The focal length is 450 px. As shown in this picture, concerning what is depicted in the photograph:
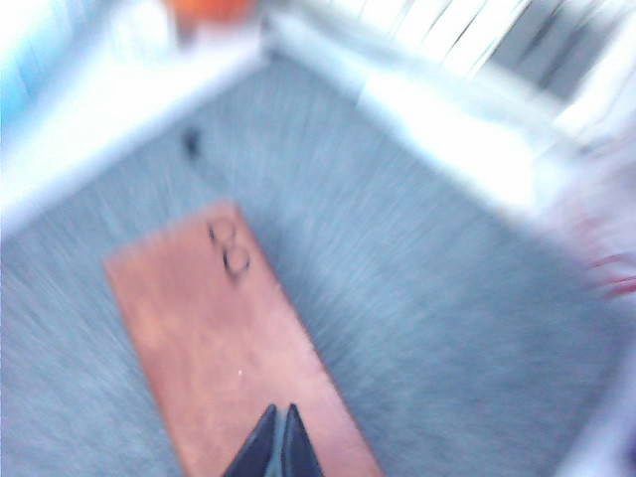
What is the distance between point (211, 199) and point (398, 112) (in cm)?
13.9

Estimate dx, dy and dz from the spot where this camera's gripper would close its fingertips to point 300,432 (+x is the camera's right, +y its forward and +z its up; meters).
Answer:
(0.005, -0.010, 0.000)

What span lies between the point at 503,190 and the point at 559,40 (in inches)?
4.31

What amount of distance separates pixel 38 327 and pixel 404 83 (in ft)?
0.86

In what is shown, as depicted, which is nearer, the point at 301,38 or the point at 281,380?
the point at 281,380

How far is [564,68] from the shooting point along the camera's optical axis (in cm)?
29.3

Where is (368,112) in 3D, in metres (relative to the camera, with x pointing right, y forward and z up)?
(0.027, 0.276, 0.076)

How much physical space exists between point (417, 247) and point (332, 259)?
0.150ft

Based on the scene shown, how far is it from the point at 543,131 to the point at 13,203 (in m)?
0.33

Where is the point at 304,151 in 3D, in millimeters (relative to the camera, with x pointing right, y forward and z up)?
(-11, 262, 50)

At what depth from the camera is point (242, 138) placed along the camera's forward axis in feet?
0.87

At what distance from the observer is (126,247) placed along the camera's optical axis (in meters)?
0.24

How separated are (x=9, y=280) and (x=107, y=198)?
6.3 cm

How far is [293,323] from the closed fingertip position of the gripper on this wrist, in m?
0.09

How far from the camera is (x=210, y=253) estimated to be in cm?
20.1

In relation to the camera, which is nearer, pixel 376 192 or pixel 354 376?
pixel 354 376

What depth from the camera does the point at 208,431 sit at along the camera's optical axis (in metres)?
0.17

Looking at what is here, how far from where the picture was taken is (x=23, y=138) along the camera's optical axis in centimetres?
28.7

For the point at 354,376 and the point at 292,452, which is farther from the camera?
the point at 354,376

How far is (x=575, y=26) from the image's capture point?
0.987ft

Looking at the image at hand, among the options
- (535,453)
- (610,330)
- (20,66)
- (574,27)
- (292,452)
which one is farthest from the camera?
(574,27)

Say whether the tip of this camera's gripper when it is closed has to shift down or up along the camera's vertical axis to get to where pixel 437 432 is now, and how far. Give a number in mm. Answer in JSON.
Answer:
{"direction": "down", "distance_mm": 50}

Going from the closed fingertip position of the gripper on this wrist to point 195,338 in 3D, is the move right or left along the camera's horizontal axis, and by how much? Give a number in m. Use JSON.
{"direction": "left", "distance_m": 0.044}

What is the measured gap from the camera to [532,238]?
244 mm

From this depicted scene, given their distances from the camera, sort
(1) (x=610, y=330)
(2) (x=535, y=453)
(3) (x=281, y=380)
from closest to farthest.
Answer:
(3) (x=281, y=380), (2) (x=535, y=453), (1) (x=610, y=330)

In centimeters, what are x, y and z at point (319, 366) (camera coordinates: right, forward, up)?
(-0.2, 18.1, -5.2)

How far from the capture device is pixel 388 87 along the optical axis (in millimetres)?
315
